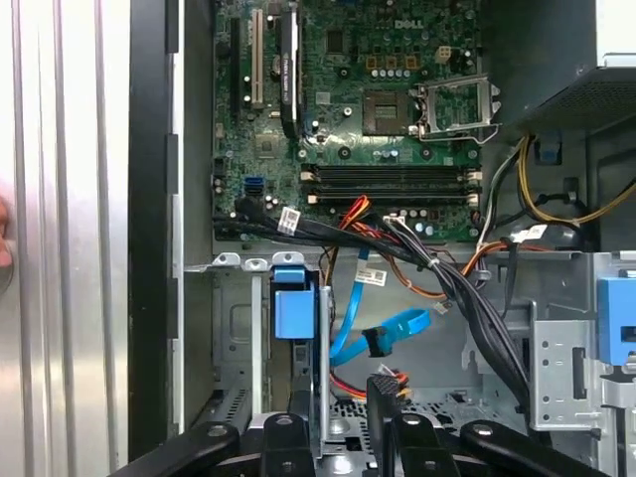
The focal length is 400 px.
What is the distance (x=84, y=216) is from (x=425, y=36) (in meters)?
0.361

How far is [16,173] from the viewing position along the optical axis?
1.230 ft

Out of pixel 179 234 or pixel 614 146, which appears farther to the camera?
pixel 614 146

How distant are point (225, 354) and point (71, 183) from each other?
22.1 centimetres

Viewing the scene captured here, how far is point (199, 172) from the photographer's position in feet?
1.044

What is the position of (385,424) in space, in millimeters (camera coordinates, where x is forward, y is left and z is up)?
(117, -21, -54)

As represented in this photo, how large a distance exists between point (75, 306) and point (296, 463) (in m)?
0.364

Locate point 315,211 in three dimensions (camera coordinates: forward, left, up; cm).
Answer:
(36.0, 0.0, 2.9)

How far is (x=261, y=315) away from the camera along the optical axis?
22.3 centimetres

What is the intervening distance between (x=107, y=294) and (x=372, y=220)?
26.0 cm

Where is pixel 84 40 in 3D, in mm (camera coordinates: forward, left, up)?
(379, 224, 197)

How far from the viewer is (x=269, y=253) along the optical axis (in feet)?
1.221

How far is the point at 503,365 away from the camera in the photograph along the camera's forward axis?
24.8 cm

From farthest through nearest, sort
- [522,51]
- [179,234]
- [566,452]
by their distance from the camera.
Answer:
[522,51] → [566,452] → [179,234]

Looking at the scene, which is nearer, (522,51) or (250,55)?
(522,51)

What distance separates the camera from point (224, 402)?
1.091 feet

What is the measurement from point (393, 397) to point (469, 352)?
0.212m

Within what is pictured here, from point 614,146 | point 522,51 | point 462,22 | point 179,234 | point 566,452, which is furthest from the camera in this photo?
point 462,22

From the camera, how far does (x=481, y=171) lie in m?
0.372

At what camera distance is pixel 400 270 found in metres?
0.369

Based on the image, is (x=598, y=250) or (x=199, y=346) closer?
(x=199, y=346)

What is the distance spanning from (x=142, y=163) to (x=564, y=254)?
9.57 inches

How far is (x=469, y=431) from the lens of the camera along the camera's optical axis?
4.26 inches
